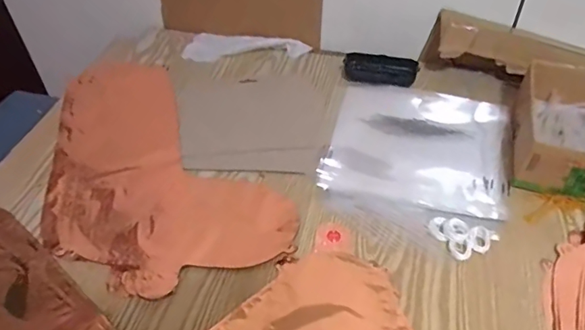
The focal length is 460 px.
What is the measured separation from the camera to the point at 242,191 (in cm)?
55.8

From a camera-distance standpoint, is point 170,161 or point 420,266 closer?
point 420,266

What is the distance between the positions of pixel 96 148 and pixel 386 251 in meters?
0.392

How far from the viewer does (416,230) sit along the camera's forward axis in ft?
1.676

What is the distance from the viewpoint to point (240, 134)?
2.067 feet

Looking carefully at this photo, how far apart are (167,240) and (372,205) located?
0.232 m

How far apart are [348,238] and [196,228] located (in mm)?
167

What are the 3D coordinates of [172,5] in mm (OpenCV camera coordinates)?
(-212, -282, 819)

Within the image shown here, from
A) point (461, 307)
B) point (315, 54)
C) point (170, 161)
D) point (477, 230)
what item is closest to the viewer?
point (461, 307)

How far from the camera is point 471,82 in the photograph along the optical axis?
72.9cm

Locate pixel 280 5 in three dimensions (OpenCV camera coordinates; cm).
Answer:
(-2.1, -26.8, 78.3)

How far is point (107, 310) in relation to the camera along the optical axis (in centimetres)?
45.2

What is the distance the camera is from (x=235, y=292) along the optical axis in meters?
0.461

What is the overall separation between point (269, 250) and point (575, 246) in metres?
0.323

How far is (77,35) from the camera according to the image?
86.7cm

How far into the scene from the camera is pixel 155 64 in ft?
2.533

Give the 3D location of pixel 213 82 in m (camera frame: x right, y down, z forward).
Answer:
(-0.125, -0.131, 0.740)

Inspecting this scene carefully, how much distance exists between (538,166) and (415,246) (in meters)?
0.171

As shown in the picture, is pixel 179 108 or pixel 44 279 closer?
pixel 44 279

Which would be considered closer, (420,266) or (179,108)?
(420,266)

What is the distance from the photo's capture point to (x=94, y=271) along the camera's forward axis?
1.577ft

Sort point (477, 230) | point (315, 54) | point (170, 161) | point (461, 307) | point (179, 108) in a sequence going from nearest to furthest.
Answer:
1. point (461, 307)
2. point (477, 230)
3. point (170, 161)
4. point (179, 108)
5. point (315, 54)

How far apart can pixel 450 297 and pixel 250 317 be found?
0.197 meters
